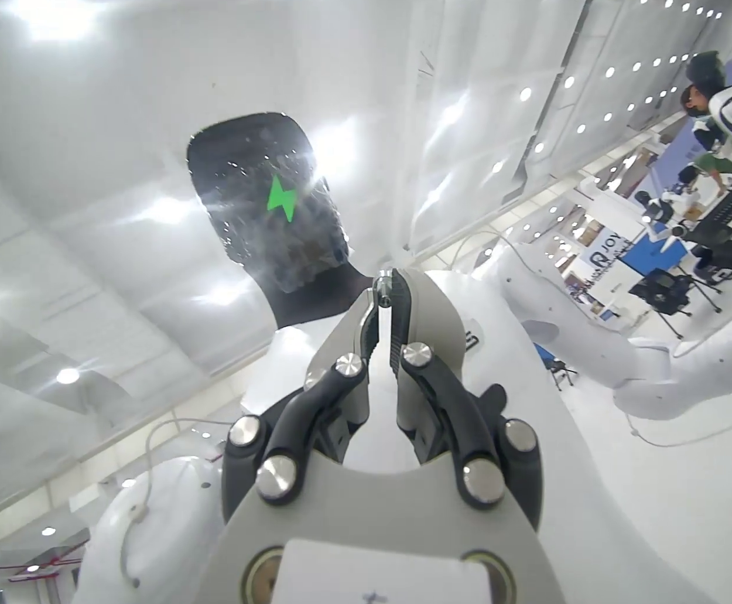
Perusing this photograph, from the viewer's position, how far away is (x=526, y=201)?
5888 millimetres

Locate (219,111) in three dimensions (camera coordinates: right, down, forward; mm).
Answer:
(-1392, -1831, 2565)

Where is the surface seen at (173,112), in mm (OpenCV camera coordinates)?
(-1744, -1720, 2412)

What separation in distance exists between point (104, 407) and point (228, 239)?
18.893 ft

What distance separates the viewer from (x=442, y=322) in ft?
0.34

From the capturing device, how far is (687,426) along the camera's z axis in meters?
1.72

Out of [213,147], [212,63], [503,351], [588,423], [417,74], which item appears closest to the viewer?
[503,351]

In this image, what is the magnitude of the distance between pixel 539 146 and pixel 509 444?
6.64m

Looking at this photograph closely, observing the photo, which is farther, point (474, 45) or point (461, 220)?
point (461, 220)

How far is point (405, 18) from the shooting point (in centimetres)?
263.8

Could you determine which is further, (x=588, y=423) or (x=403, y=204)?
(x=403, y=204)

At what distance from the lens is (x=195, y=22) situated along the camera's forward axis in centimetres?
203.5

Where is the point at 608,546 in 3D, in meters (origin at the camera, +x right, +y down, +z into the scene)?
(0.206, 0.209, 0.217)

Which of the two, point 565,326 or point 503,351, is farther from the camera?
point 565,326

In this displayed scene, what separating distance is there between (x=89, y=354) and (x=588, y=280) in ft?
26.56

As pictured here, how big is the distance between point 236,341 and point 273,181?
4.87 meters

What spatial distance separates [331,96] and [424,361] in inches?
144.75

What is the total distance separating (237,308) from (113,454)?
318.2cm

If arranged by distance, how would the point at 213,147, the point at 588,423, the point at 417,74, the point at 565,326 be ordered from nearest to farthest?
1. the point at 213,147
2. the point at 565,326
3. the point at 588,423
4. the point at 417,74

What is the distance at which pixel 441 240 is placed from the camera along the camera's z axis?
19.370 ft

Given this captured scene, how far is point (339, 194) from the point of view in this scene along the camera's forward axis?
12.936 feet

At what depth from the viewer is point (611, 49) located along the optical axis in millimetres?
3832

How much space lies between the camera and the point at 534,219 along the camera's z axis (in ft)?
18.90
